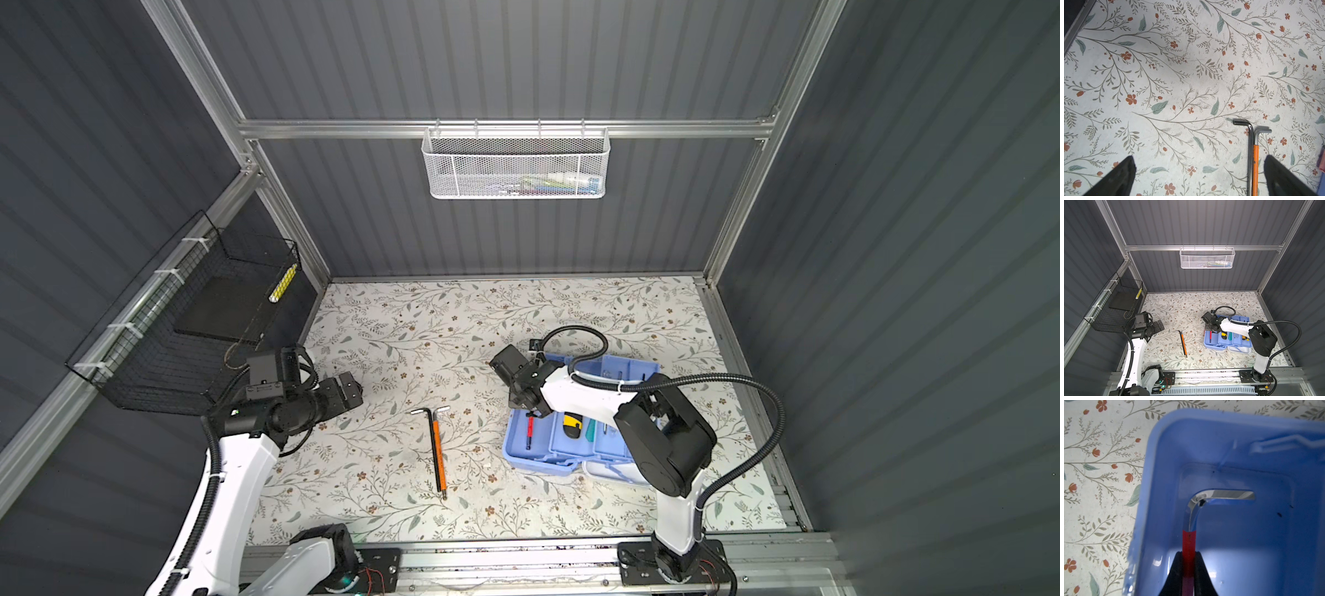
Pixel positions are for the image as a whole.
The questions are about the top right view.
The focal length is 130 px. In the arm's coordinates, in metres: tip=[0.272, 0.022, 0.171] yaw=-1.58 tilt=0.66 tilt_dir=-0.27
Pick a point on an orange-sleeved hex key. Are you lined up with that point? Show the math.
Orange-sleeved hex key: pixel (1254, 173)
Going straight down, the gripper lands at: (1180, 131)
Error right in the image ≈ 0.149 m
Error up in the image ≈ -0.079 m
Image right, in the arm's axes = (cos(yaw), sin(yaw)) = (cos(-1.58), sin(-1.58)) = (-0.009, -1.000)
Image up, in the arm's axes = (-sin(yaw), cos(yaw)) = (1.000, -0.009)
Move = error right × image right + error up × image up = 0.149 × (-0.009, -1.000) + (-0.079) × (1.000, -0.009) = (-0.080, -0.148) m
Goal = tip + move = (0.272, 0.022) + (-0.080, -0.148) = (0.192, -0.126) m
Distance to move = √((-0.080)² + (-0.148)²) = 0.168 m
Lined up (within 0.02 m)? 0.168 ≥ 0.02, so no
